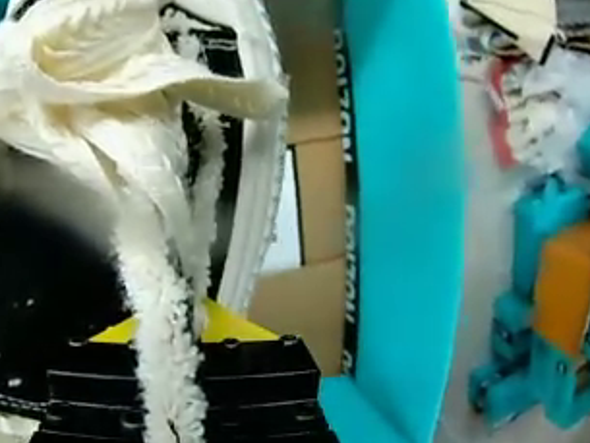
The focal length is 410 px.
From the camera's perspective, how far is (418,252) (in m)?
0.283

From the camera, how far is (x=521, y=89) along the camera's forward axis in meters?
1.128

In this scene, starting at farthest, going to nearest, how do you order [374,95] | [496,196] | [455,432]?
[455,432]
[496,196]
[374,95]

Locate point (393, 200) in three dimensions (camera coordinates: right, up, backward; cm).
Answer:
(7.5, 1.4, -30.4)

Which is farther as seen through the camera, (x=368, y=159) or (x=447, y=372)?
(x=368, y=159)

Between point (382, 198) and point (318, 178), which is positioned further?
point (318, 178)

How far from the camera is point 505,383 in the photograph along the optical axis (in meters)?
1.367

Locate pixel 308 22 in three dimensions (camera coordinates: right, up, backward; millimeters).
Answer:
(18, 171, -329)

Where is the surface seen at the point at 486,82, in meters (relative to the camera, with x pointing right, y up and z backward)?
(0.628, 0.396, -1.143)

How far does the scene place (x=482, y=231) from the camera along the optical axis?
4.383ft

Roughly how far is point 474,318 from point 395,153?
1.376 metres

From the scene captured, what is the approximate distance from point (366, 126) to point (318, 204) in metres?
0.089

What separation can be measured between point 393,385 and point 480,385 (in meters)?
1.414

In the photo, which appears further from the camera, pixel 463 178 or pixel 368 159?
pixel 368 159

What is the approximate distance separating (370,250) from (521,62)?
44.10 inches

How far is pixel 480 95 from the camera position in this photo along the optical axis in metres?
1.197

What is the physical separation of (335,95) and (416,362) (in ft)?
0.769

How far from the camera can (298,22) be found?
0.327 metres

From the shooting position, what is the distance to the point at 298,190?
370 millimetres

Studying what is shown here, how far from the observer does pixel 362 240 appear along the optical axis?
357mm

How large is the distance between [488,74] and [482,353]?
41.23 inches

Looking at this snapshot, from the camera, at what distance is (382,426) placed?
346 mm

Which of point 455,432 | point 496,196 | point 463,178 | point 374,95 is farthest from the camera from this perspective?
point 455,432
